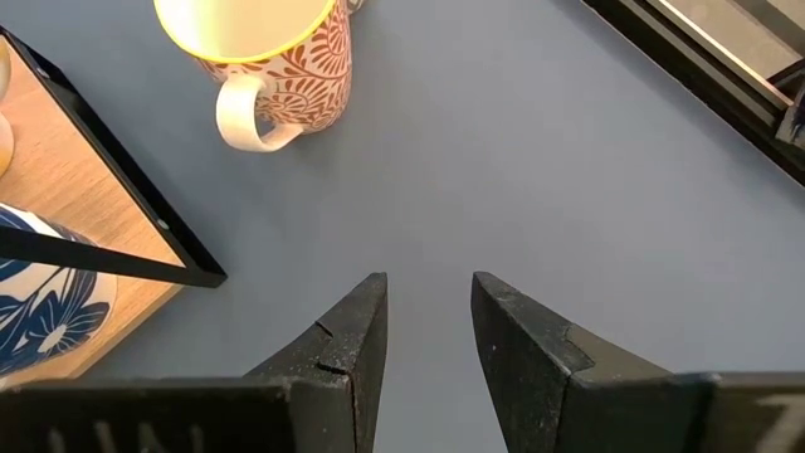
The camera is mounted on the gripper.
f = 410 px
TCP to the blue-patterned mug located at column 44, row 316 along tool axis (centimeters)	2.8
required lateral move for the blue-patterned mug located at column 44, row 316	left
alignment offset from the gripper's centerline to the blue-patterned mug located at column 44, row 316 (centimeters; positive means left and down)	[+13.7, +2.4]
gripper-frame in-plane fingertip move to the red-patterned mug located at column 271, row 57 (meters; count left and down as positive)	[+0.067, -0.063]
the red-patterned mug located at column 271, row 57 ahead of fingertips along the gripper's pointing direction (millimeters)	95
